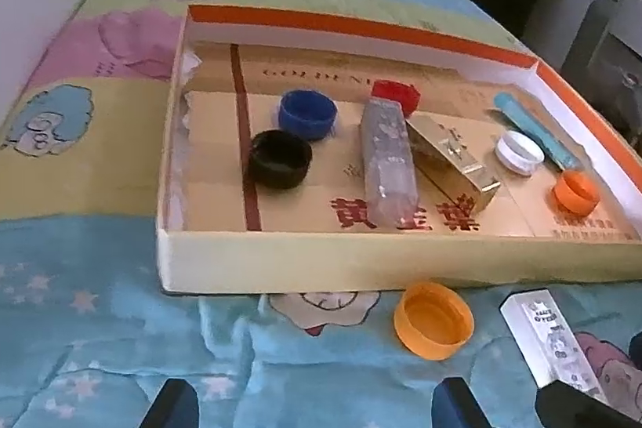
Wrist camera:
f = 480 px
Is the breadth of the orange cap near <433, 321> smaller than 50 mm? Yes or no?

Yes

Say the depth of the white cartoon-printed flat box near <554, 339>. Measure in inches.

7.1 in

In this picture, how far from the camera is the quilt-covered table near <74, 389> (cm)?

13.9 cm

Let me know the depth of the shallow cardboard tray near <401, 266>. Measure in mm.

181 mm

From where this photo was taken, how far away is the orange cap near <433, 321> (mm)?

182 mm

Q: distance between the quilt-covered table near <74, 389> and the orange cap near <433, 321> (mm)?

133 mm

